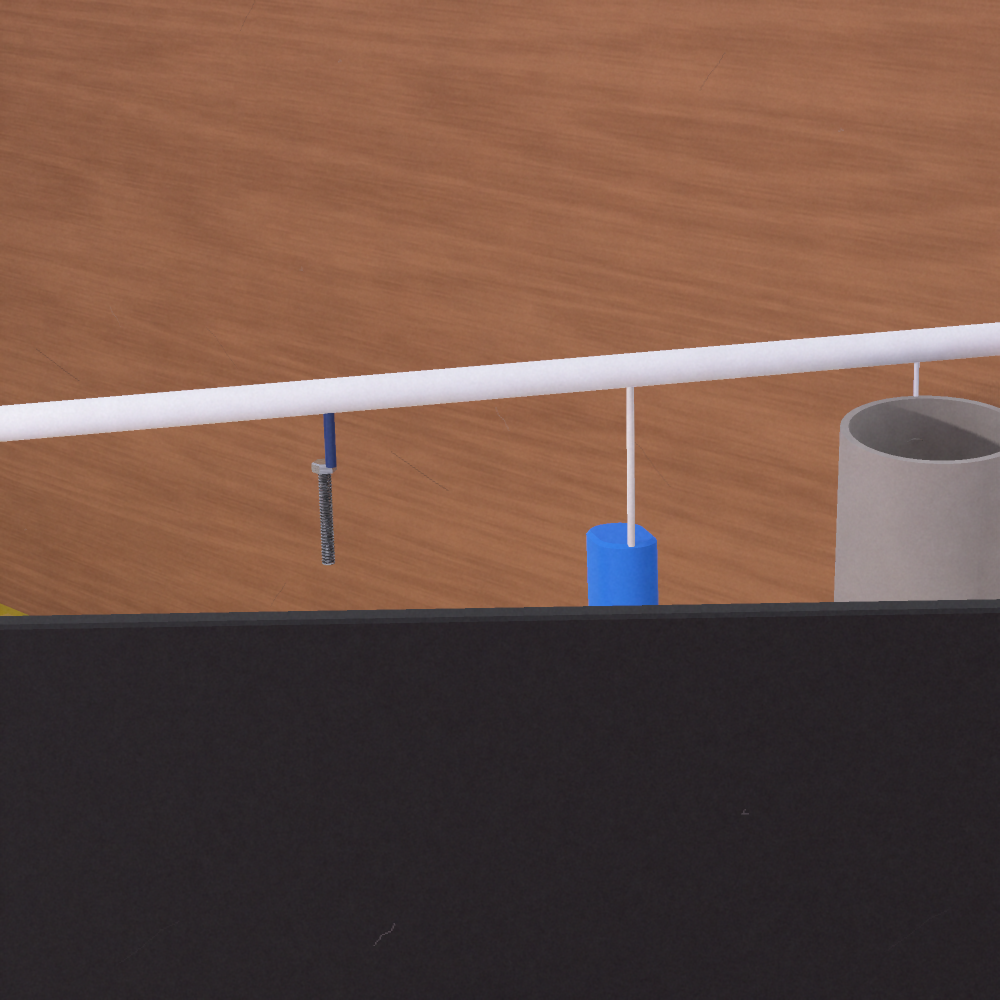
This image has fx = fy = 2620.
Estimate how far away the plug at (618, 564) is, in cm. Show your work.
Real span ≈ 2.7 cm
Edge pixels: (587, 565), (657, 563)
Apparent span = √((657 - 587)² + (565 - 563)²) = 70 px
Depth = focal length × real span / apparent span = 2620 × 2.7 / 70 = 101.1 cm
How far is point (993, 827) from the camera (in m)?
0.655
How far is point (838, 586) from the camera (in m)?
0.957
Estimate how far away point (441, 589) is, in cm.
152.9
